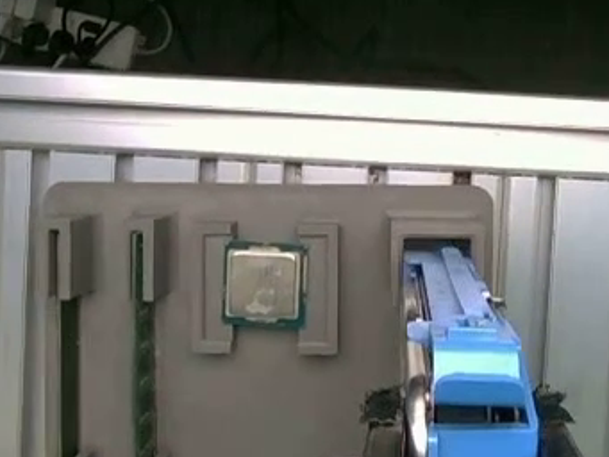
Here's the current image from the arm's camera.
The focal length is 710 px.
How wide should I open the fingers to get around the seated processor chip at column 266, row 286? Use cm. Approximately 3.5 cm.
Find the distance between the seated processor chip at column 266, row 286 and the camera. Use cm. Approximately 30.9 cm.
